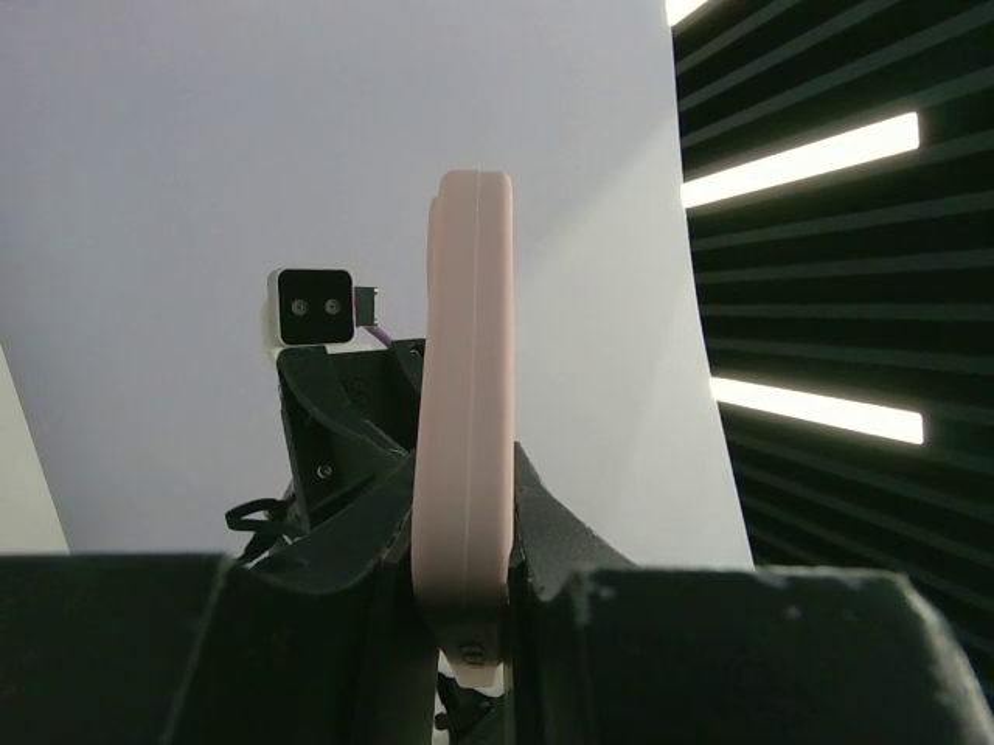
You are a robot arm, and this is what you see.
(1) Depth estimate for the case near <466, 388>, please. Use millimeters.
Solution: 91 millimeters.
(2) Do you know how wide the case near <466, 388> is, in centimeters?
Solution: 1.4 centimeters.
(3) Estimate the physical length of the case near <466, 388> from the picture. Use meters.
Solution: 0.096 meters.
